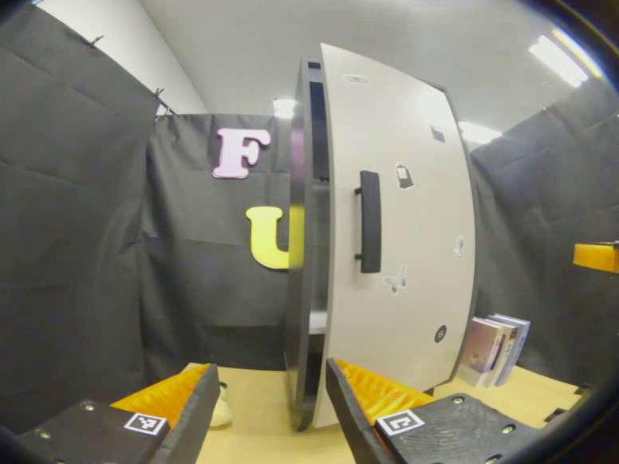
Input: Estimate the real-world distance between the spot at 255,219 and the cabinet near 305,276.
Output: 79.3 cm
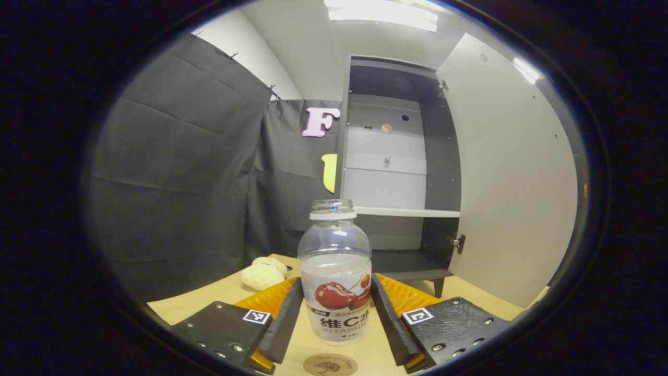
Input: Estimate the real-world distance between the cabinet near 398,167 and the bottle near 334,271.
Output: 67.7 cm
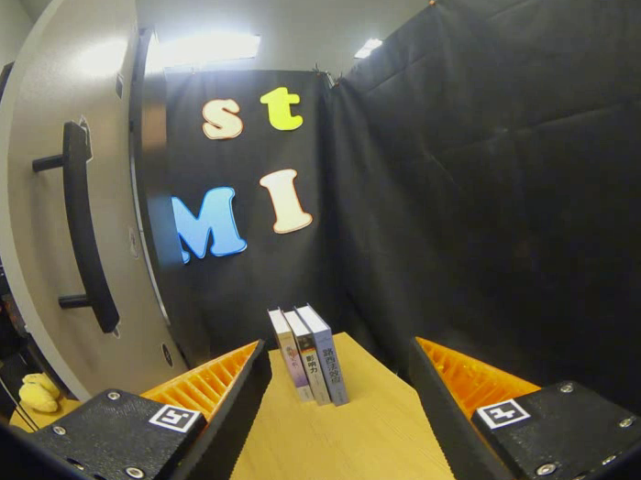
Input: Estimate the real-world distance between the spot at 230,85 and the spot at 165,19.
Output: 144.0 cm
